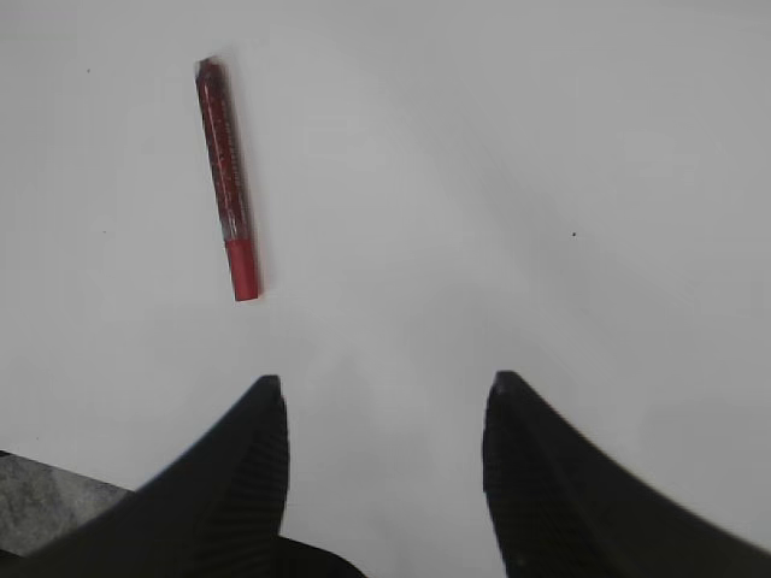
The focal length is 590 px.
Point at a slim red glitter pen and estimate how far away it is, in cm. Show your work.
Location: (210, 78)
Edges: (208, 59), (247, 298)
Size in the image = sqrt((247 - 208)^2 + (298 - 59)^2) = 242 px
Physical size: about 12.7 cm
Depth = focal length * physical size / size in the image = 590 * 12.7 / 242 = 31.0 cm
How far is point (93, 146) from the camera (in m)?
0.341
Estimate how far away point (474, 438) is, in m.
0.307
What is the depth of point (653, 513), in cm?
7.1
